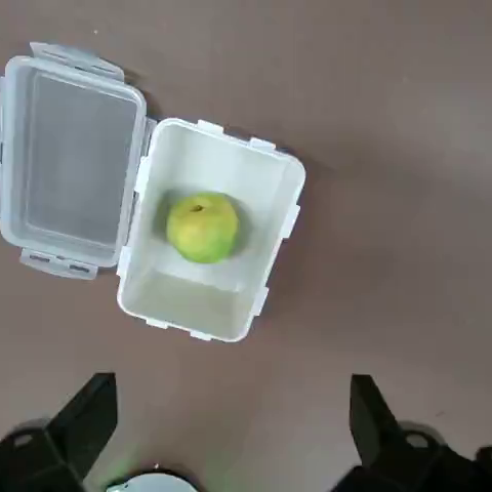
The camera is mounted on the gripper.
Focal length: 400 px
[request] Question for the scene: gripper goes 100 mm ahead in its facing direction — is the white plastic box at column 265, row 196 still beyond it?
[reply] Yes
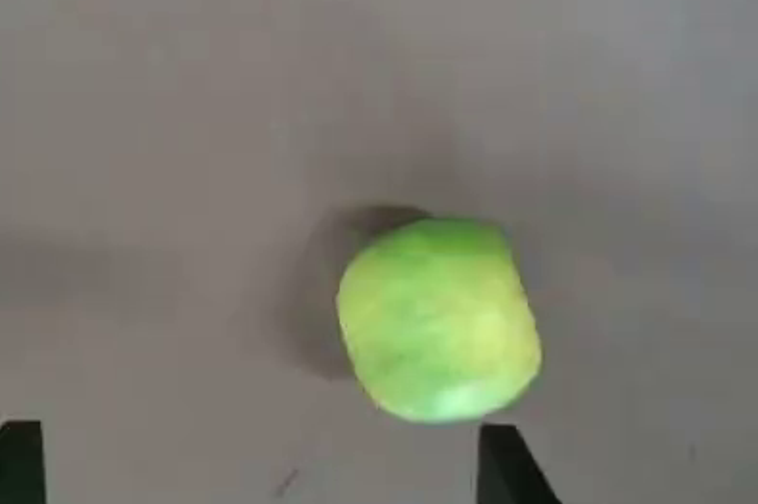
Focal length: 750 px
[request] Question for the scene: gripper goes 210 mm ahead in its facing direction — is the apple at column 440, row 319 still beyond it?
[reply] No
